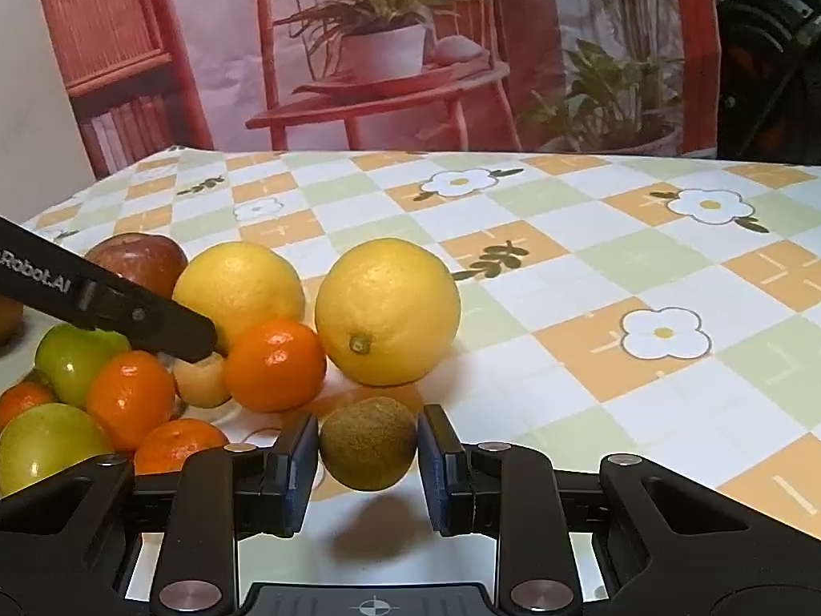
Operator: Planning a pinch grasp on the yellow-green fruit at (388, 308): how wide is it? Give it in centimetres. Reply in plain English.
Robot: The breadth of the yellow-green fruit at (388, 308) is about 5.5 cm.
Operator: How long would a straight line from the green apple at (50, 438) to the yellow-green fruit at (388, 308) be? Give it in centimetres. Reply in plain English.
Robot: The real-world distance between the green apple at (50, 438) and the yellow-green fruit at (388, 308) is approximately 12.9 cm.
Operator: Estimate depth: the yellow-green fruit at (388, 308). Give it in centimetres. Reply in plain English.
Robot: Measured from the camera, the yellow-green fruit at (388, 308) is 21.0 cm away.
